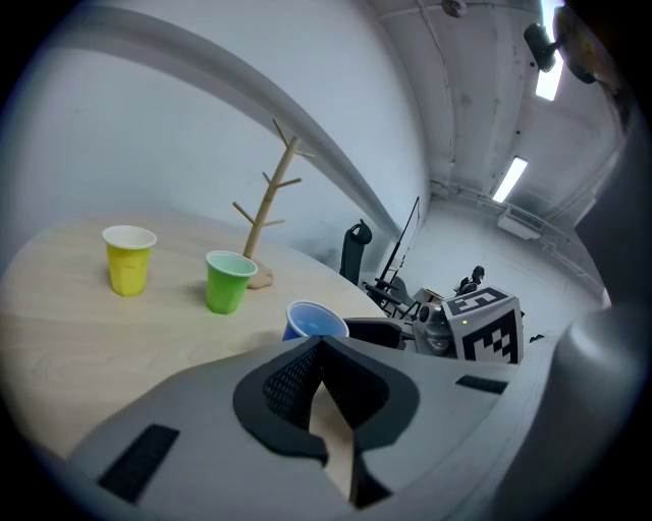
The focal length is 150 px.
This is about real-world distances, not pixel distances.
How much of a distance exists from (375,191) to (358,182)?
8.09 inches

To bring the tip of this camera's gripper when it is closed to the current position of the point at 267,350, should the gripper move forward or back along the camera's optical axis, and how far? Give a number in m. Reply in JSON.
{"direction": "back", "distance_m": 0.029}

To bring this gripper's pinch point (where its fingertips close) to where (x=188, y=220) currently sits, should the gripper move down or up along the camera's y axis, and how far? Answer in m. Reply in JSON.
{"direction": "up", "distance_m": 0.205}

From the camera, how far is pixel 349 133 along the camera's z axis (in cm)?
91.8

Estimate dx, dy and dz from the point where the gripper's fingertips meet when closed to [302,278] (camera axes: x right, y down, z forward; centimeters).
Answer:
(-7.5, 1.9, 37.6)

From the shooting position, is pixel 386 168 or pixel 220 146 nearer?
pixel 220 146

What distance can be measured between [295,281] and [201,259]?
255 mm

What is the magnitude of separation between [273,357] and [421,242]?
14.185 feet

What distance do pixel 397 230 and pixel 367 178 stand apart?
1475mm

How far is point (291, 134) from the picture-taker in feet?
2.653

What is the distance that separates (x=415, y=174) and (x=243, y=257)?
2.755 metres

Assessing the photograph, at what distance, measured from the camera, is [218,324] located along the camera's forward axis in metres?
0.176

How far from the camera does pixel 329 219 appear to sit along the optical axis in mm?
1385

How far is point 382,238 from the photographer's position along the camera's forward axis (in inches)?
95.23

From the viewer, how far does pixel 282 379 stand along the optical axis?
0.205 ft

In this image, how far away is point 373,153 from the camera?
117.9cm

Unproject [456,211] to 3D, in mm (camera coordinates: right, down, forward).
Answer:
(3429, -1146, 3140)

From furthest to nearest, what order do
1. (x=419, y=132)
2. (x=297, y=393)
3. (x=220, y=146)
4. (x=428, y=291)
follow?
(x=428, y=291)
(x=419, y=132)
(x=220, y=146)
(x=297, y=393)

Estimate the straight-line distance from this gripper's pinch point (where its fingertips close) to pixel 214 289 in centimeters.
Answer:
16.9

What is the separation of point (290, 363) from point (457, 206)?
4.838 metres

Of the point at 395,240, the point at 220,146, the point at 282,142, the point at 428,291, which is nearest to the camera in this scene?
the point at 220,146

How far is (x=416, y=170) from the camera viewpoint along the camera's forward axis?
205.4 cm

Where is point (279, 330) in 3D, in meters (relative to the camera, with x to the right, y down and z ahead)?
(-0.068, 0.117, 0.224)

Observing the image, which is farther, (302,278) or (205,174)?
(205,174)

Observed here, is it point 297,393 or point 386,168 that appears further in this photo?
point 386,168

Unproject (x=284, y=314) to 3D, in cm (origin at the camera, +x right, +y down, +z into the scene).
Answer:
(-7.0, 10.9, 26.8)

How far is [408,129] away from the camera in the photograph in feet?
4.718
